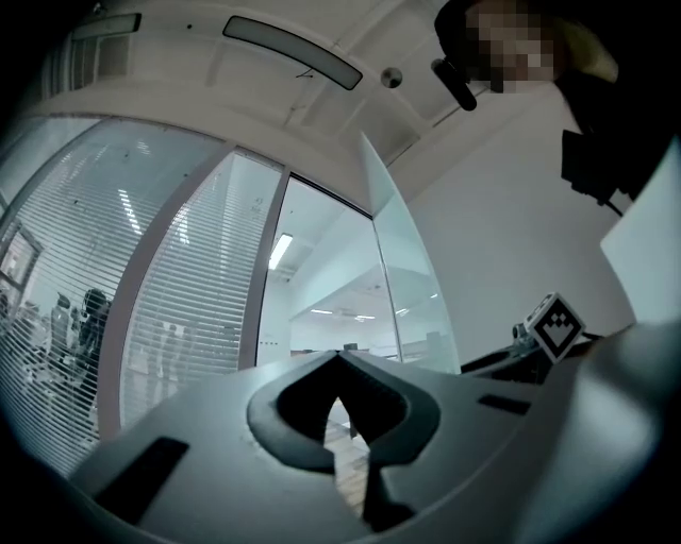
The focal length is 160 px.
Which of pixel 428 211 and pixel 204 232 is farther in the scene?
pixel 428 211

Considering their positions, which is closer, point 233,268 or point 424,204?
point 233,268

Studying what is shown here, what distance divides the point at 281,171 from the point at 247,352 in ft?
3.77

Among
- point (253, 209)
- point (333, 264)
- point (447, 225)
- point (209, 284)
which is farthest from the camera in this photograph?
point (333, 264)

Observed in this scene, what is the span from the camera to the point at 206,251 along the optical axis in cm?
53.0

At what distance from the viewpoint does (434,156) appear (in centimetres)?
148.0

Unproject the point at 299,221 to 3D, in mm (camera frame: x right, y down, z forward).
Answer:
(-841, -1063, 3221)

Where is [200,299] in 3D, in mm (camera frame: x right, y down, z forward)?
(-491, 96, 457)

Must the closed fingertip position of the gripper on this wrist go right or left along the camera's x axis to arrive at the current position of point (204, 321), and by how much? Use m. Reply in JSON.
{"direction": "left", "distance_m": 0.468}

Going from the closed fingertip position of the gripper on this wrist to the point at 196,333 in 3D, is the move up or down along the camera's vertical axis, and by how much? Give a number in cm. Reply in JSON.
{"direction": "down", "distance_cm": 15.0}

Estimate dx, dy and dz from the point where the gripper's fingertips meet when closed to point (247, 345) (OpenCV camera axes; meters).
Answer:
(-0.328, 0.204, 0.374)

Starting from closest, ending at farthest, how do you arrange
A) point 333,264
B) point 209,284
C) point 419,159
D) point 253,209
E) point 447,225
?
1. point 209,284
2. point 253,209
3. point 447,225
4. point 419,159
5. point 333,264

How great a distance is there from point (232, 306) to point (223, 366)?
0.694 feet

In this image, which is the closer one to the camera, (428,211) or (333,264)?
(428,211)

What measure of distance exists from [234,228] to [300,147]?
1.24 meters

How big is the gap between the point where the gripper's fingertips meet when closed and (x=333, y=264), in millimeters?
2763

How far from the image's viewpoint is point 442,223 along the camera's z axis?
124.4cm

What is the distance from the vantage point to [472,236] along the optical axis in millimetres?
1002

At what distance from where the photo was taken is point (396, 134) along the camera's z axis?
1.85m

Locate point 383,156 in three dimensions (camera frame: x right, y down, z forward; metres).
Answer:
(0.702, -1.848, 2.187)

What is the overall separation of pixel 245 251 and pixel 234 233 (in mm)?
104

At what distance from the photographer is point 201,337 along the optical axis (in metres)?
0.41

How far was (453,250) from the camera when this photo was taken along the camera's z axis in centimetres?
112.3

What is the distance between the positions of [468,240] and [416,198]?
782mm

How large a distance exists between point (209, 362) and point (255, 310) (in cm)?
24.5

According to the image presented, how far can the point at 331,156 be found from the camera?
162.3cm

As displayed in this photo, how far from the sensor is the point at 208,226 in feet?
1.85
